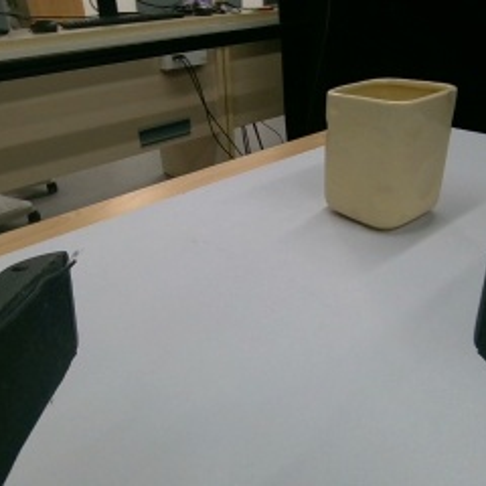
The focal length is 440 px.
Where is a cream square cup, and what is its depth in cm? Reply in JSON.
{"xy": [389, 114], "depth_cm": 32.2}
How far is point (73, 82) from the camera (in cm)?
134.9
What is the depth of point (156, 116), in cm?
155.8
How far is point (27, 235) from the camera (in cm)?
46.2
